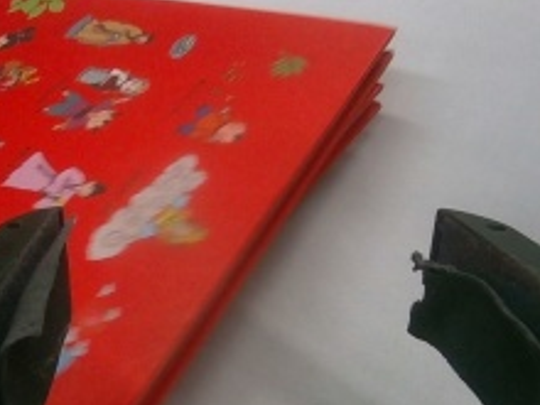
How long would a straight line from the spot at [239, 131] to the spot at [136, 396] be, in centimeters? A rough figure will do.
10 centimeters
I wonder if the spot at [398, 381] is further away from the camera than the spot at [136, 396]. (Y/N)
Y
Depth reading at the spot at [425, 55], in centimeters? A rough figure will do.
23 centimeters
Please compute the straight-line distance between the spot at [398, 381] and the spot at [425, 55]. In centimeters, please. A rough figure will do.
14 centimeters
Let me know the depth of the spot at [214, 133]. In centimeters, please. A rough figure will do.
18 centimeters
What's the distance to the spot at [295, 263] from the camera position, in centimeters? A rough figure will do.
17 centimeters
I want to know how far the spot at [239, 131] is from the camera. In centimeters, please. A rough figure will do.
18 centimeters
